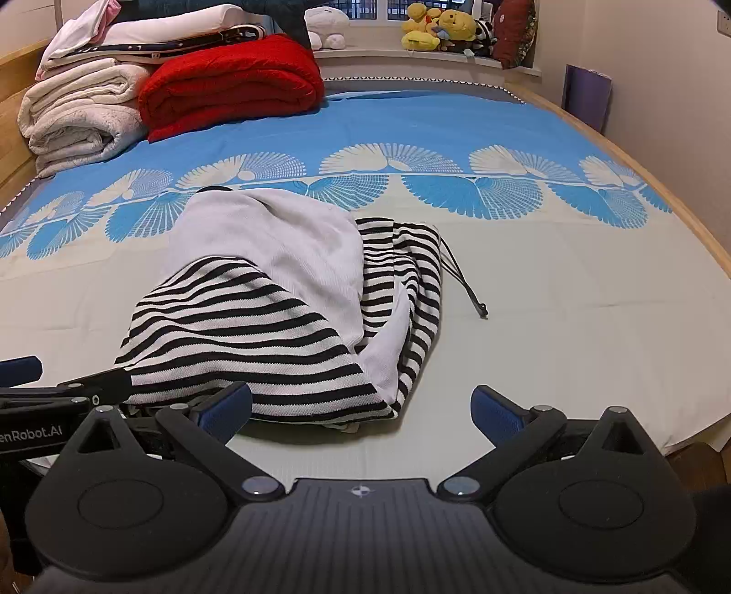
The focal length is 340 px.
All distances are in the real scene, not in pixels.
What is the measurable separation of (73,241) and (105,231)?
0.322ft

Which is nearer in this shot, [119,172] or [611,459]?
[611,459]

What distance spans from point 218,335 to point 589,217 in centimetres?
62.8

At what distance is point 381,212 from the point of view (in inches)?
20.36

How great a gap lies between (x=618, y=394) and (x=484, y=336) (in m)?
0.17

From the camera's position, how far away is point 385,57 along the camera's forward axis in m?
1.17

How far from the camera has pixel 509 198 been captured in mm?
553

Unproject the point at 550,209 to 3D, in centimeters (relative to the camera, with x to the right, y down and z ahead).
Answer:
(33.4, -17.8, 53.6)

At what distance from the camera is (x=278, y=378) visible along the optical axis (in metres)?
0.25

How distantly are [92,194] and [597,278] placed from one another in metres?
1.10

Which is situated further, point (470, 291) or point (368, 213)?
point (368, 213)

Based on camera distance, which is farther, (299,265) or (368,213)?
(368,213)

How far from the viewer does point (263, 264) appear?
29.8 centimetres

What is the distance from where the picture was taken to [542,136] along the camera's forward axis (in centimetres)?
79.1

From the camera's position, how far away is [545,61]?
1110 mm

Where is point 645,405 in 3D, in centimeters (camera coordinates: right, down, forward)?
(31.6, 11.0, 27.8)

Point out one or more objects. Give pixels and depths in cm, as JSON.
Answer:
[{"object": "dark drawstring", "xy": [468, 288], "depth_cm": 39.6}]

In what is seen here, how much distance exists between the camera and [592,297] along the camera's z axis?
389 millimetres
